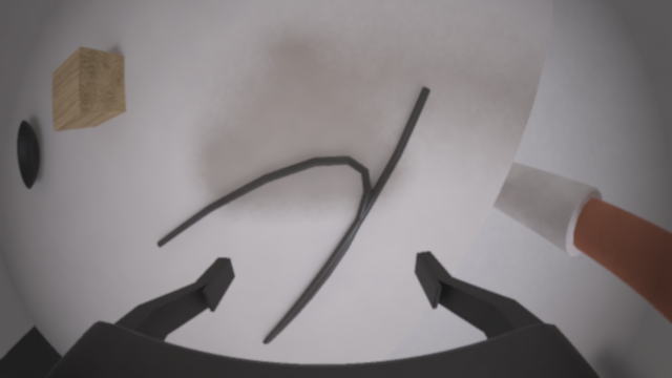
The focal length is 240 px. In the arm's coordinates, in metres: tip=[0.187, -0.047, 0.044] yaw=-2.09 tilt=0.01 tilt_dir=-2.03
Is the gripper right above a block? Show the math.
Block: pixel (91, 90)
Spot straight below the gripper: (325, 216)
Error right in the image ≈ -0.191 m
Error up in the image ≈ 0.128 m
Image right, in the arm's axes = (cos(yaw), sin(yaw)) = (cos(-2.09), sin(-2.09)) = (-0.496, -0.868)
Image up, in the arm's axes = (-sin(yaw), cos(yaw)) = (0.868, -0.496)
Move = error right × image right + error up × image up = -0.191 × (-0.496, -0.868) + 0.128 × (0.868, -0.496) = (0.206, 0.102) m
New position = tip + move = (0.187, -0.047) + (0.206, 0.102) = (0.393, 0.055) m
Length of the move = √(0.206² + 0.102²) = 0.230 m
Lined up (within 0.02 m)? 0.230 ≥ 0.02, so no
